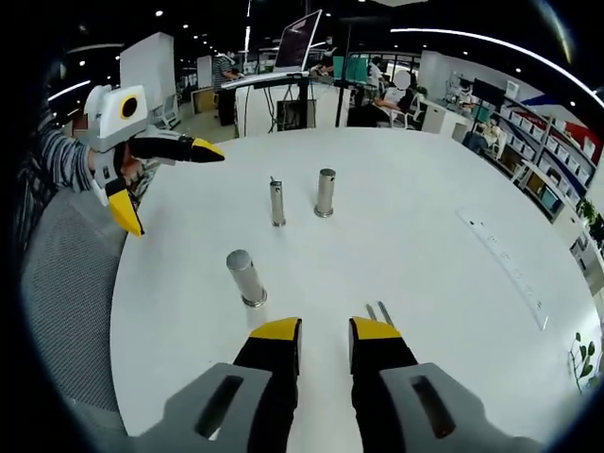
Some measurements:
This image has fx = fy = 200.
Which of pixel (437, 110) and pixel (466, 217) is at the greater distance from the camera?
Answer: pixel (437, 110)
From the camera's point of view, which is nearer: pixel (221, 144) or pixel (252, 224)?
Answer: pixel (252, 224)
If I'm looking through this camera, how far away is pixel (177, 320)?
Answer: roughly 0.154 m
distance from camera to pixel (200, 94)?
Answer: roughly 3.294 m
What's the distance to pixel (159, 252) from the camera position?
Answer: roughly 0.209 m
